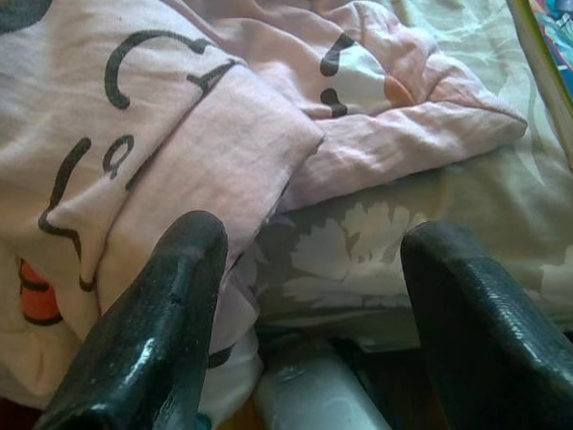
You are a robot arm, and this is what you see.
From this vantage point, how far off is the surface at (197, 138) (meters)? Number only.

0.131

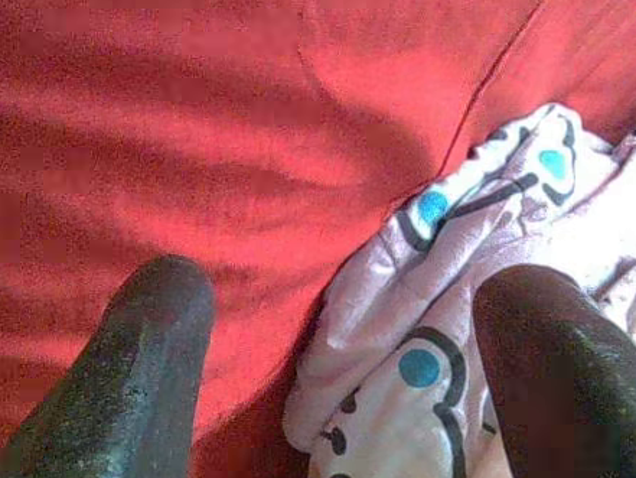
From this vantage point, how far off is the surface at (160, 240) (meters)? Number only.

0.184

